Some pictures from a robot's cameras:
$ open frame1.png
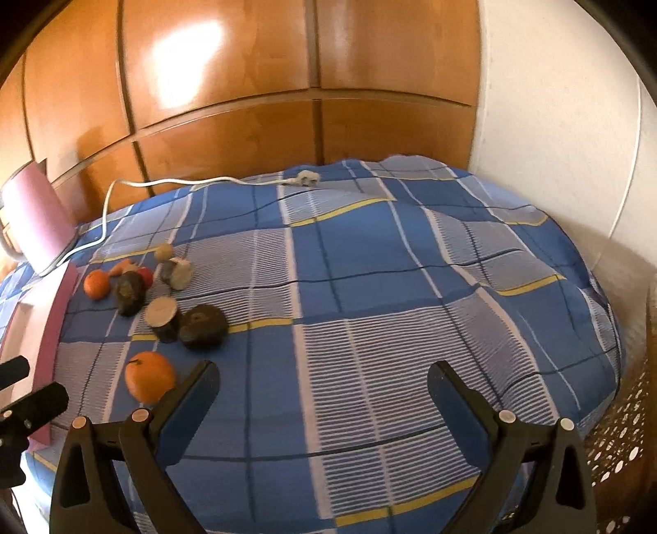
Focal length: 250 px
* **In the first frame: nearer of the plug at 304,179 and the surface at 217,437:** The surface at 217,437
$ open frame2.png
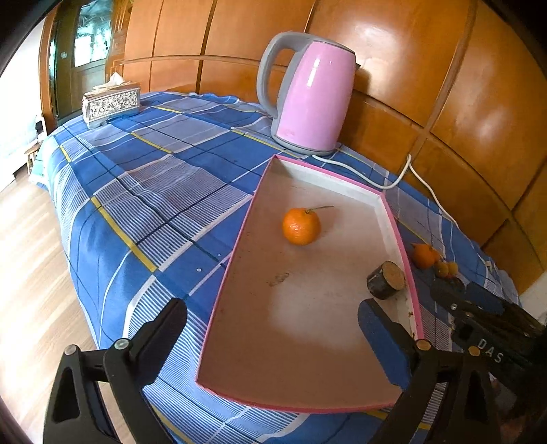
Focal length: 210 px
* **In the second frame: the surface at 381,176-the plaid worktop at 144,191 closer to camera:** The plaid worktop at 144,191
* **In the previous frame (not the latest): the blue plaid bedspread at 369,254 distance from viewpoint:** 26.4 cm
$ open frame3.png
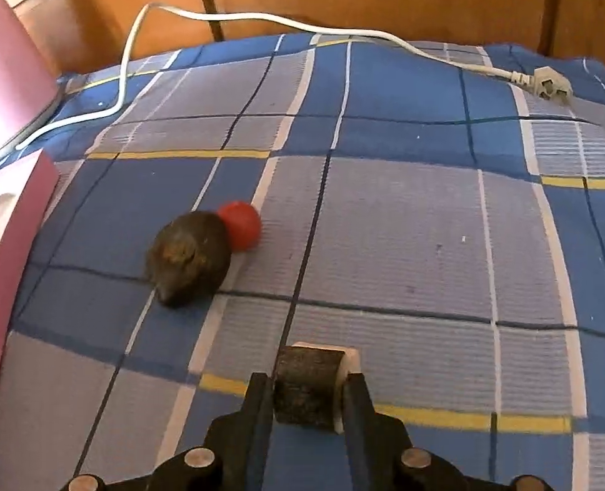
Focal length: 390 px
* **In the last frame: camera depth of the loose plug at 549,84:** 24.6 cm
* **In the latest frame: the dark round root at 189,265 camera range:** 16.8 cm
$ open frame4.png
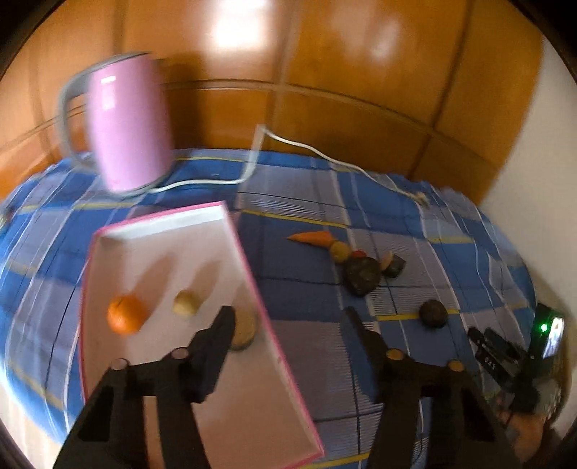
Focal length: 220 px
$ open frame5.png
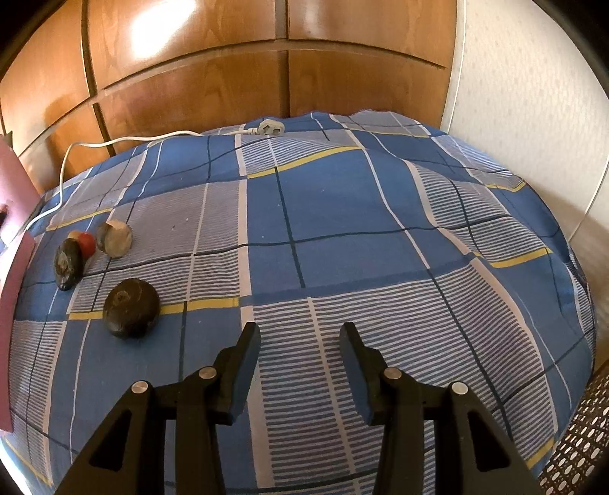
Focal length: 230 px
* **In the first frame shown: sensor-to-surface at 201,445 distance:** 12.5 cm
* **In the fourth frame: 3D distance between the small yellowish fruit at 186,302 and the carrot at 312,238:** 17.5 cm
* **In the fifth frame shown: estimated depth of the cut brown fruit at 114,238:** 15.2 cm
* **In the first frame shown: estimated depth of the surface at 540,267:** 20.6 cm
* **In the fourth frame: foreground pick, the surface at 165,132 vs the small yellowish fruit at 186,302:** The small yellowish fruit at 186,302
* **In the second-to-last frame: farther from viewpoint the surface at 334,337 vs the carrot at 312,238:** The carrot at 312,238
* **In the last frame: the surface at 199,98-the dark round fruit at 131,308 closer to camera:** The dark round fruit at 131,308
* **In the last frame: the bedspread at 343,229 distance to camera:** 18.1 cm
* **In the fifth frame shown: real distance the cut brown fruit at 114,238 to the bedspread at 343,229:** 19.4 cm
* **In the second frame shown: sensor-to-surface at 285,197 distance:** 27.1 cm
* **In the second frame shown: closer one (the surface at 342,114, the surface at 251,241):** The surface at 251,241
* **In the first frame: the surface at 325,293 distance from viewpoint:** 22.5 cm
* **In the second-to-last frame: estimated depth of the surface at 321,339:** 21.1 cm
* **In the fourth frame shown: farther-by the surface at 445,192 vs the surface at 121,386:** 47.2 cm
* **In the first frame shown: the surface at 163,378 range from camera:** 14.0 cm
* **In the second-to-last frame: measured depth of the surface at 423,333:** 22.9 cm
